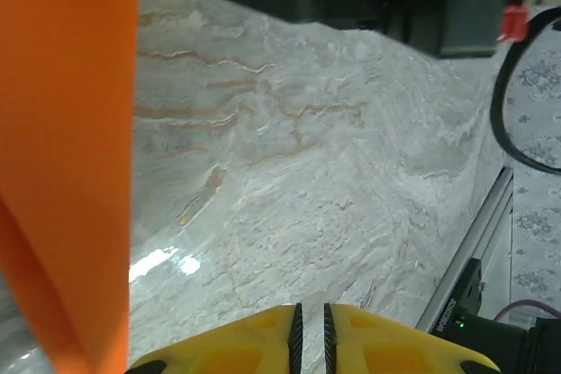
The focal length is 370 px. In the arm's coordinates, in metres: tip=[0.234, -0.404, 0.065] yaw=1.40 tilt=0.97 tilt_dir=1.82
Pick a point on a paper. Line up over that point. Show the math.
Paper: at (65, 147)
Spot straight below the gripper: (190, 279)
Error right in the picture ≈ -0.036 m
Error up in the picture ≈ 0.045 m
Picture right, in the arm's axes = (cos(yaw), sin(yaw)) = (cos(1.40), sin(1.40)) = (0.170, 0.985)
Picture up, in the arm's axes = (-sin(yaw), cos(yaw)) = (-0.985, 0.170)
Move = error right * picture right + error up * picture up = -0.036 * (0.170, 0.985) + 0.045 * (-0.985, 0.170) = (-0.050, -0.028) m
New position = tip + move = (0.234, -0.404) + (-0.050, -0.028) = (0.184, -0.432) m
Distance to move = sqrt((-0.050)^2 + (-0.028)^2) = 0.057 m
Lined up before the move (within 0.02 m)? 0.057 >= 0.02, so no
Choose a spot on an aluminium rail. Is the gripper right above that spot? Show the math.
Aluminium rail: at (475, 240)
Spot straight below the gripper: (190, 279)
Error right in the picture ≈ 0.375 m
Error up in the picture ≈ -0.065 m (as if seen from straight overhead; perspective puts the point's pixel above the landing spot)
Picture right, in the arm's axes = (cos(yaw), sin(yaw)) = (cos(1.40), sin(1.40)) = (0.170, 0.985)
Picture up, in the arm's axes = (-sin(yaw), cos(yaw)) = (-0.985, 0.170)
Move = error right * picture right + error up * picture up = 0.375 * (0.170, 0.985) + (-0.065) * (-0.985, 0.170) = (0.128, 0.358) m
New position = tip + move = (0.234, -0.404) + (0.128, 0.358) = (0.362, -0.046) m
Distance to move = sqrt(0.128^2 + 0.358^2) = 0.380 m
Lined up (within 0.02 m)? 0.380 >= 0.02, so no
